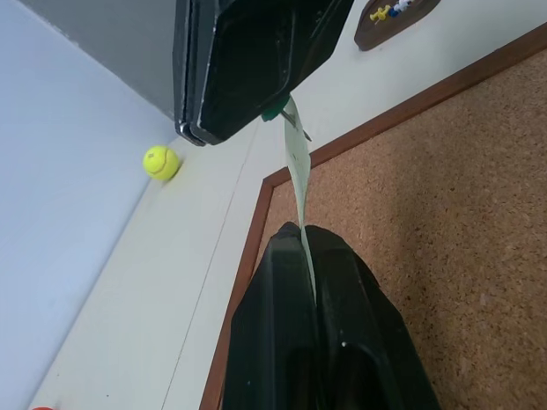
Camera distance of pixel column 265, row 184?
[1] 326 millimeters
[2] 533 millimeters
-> 1
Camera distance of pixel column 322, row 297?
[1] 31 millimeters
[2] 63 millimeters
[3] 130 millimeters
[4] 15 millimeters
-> 2
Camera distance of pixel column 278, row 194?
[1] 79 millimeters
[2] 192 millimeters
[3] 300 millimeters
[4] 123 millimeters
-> 3
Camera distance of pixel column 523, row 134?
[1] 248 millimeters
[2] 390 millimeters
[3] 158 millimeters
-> 3
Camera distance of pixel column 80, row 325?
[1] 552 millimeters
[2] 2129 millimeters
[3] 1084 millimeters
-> 1
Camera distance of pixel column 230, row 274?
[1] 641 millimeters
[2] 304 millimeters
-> 2
